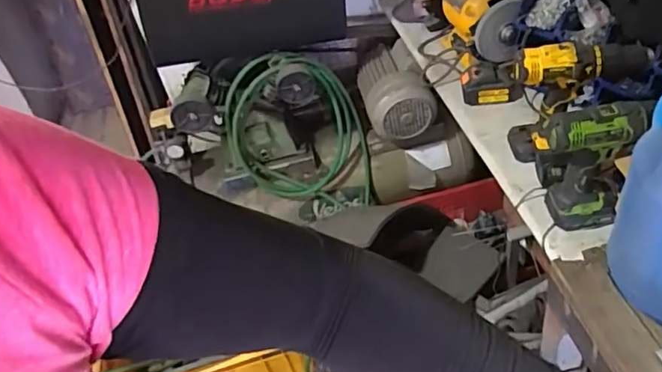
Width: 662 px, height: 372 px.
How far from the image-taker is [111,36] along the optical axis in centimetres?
179.4

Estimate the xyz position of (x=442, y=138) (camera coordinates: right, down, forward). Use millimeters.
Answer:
(349, -147, 1689)

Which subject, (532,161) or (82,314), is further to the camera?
(532,161)

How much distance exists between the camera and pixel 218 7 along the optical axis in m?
1.409

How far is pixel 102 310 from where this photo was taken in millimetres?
266

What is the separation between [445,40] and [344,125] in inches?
16.70

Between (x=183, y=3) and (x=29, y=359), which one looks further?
(x=183, y=3)

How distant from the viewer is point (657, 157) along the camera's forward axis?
435 millimetres

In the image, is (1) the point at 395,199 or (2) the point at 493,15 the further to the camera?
(1) the point at 395,199

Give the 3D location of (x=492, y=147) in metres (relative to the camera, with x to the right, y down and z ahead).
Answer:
(0.336, -0.080, 1.122)

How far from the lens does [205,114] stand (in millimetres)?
1501

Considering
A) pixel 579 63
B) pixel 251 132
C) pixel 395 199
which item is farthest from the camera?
pixel 395 199

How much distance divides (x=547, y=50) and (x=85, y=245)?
0.791 meters

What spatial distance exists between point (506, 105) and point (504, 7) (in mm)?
223

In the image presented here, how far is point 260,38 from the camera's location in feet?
4.825

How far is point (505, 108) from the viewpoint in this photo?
125.8 cm

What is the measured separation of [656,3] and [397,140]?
0.867m

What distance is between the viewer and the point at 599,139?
2.649 ft

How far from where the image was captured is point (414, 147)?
1.692m

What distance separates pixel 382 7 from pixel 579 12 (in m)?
0.805

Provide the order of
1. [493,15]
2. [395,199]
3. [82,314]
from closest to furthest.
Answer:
1. [82,314]
2. [493,15]
3. [395,199]

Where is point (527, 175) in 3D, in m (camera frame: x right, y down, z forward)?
(0.386, -0.021, 1.057)

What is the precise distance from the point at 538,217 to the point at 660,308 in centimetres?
55.7
